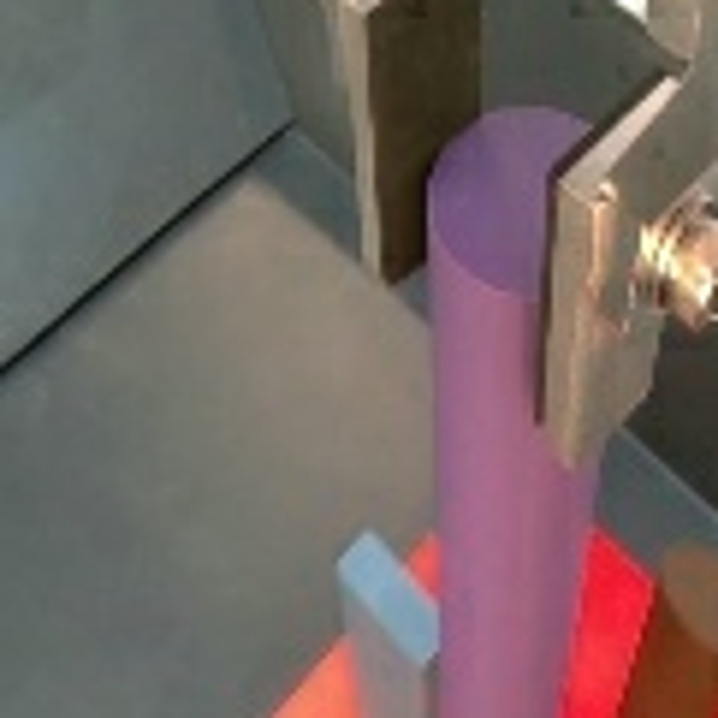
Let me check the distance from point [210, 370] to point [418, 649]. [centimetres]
28.2
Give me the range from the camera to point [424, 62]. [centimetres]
13.9
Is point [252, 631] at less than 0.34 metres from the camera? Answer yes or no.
no
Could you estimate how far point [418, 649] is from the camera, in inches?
11.1
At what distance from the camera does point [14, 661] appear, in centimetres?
45.9
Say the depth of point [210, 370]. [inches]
21.2
